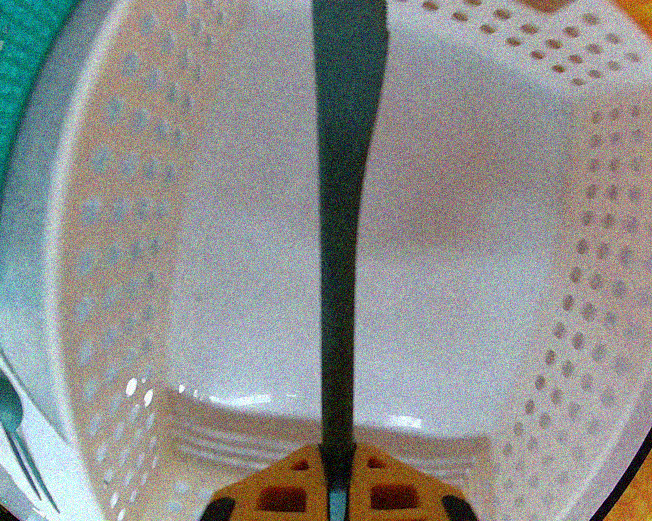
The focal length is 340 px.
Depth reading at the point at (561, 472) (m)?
About 0.113 metres
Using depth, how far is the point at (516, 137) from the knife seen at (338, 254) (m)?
About 0.141 metres
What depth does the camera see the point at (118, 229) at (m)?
About 0.092 metres
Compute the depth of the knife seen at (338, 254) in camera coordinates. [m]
About 0.062 metres
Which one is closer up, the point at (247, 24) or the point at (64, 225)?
The point at (64, 225)
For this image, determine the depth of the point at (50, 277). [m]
About 0.066 metres
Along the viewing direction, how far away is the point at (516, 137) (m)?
About 0.143 metres
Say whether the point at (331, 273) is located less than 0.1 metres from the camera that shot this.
Yes
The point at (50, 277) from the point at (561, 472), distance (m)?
About 0.212 metres
